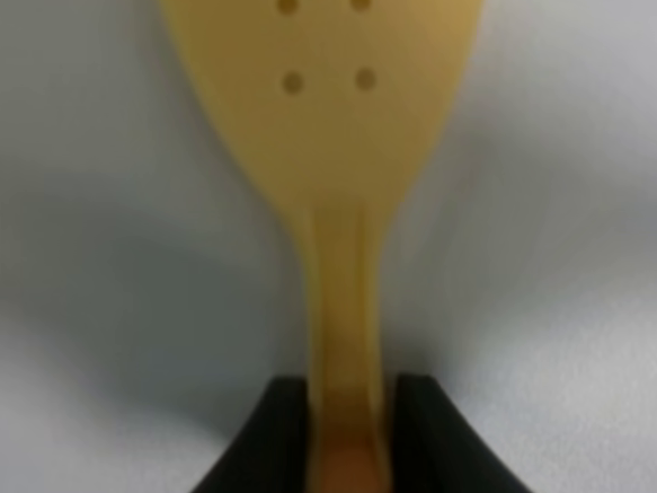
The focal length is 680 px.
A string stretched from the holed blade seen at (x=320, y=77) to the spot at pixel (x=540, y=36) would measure 3.5 centimetres.
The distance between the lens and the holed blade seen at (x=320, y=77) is 9.7 centimetres.
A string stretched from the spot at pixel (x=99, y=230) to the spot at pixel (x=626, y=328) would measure 8.9 centimetres.
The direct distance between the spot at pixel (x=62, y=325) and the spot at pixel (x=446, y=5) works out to 7.8 centimetres.
